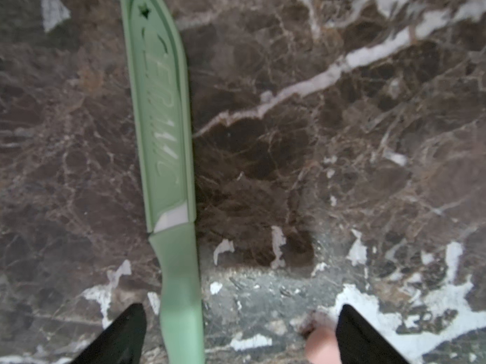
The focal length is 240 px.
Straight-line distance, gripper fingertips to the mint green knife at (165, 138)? 72 mm
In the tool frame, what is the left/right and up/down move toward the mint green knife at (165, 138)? left 27 mm / up 63 mm
